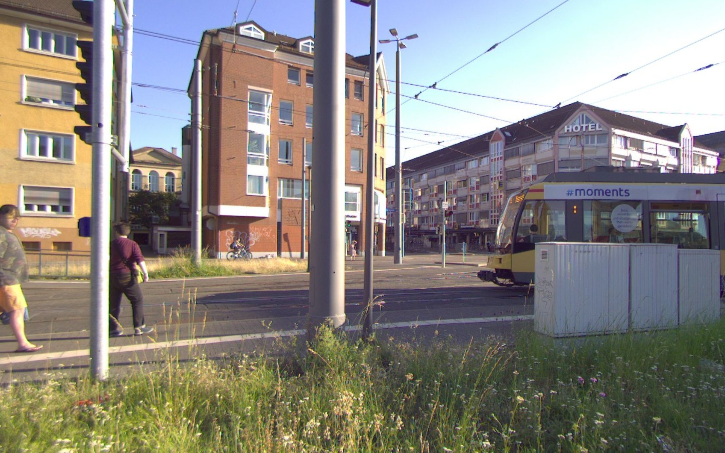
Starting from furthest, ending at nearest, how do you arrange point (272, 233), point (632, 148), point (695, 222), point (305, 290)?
point (632, 148)
point (272, 233)
point (695, 222)
point (305, 290)

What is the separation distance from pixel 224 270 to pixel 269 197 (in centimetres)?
1874

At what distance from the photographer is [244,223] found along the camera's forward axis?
3472cm

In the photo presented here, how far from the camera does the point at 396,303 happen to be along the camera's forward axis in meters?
8.97

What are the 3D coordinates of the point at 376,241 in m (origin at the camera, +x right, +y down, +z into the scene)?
(1.51, 1.55, 44.04)

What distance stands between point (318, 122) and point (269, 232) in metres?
32.1

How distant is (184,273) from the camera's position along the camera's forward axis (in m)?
16.4

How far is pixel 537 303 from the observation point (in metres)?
5.04

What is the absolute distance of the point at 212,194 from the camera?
33681mm

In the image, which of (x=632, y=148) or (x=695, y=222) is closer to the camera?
(x=695, y=222)

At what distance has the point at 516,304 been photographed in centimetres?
864

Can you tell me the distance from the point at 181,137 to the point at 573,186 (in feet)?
244

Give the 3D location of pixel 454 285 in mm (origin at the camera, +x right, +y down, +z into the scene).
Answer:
(2753, 1703, 12485)

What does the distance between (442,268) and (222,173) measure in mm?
20598

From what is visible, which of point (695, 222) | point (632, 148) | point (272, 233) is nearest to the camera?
point (695, 222)

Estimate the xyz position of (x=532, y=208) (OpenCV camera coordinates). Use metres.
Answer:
(5.53, -0.55, 13.47)

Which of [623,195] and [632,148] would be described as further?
[632,148]

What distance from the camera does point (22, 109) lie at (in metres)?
27.3

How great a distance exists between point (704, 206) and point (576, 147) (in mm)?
50272

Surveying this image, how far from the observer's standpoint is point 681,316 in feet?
16.8

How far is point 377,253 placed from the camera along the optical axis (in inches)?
1520

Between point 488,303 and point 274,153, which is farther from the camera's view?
point 274,153

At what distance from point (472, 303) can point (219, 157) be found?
28317mm
